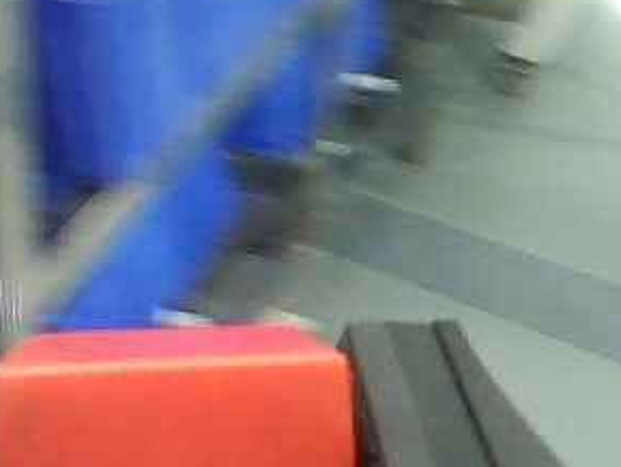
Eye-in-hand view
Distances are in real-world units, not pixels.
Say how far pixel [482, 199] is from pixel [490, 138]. Around 0.2 m.
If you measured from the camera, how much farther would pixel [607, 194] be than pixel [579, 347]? Around 0.4 m.
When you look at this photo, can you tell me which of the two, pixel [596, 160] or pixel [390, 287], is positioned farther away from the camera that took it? Pixel [596, 160].
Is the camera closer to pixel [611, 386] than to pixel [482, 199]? Yep.
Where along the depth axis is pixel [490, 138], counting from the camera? Around 2.2 m.
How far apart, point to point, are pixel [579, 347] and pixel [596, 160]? Around 0.6 m.
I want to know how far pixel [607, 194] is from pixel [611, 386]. Around 0.5 m.
